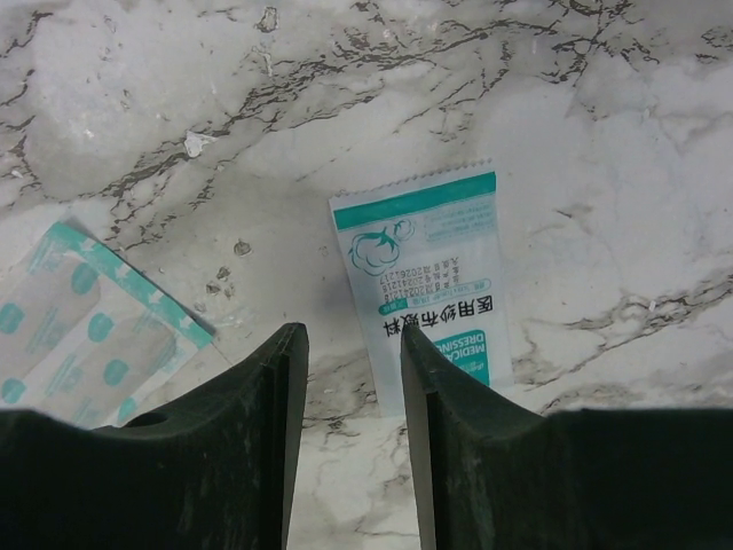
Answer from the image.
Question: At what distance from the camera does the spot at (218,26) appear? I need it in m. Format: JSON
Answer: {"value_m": 0.133}

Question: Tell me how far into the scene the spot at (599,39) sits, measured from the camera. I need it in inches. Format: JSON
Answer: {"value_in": 5.8}

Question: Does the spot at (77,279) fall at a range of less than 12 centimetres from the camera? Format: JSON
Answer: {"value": false}

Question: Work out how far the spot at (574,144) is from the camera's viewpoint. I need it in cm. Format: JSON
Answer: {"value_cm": 16.0}

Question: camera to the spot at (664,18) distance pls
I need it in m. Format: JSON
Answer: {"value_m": 0.148}

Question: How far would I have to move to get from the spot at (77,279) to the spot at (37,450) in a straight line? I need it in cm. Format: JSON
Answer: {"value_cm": 14.2}

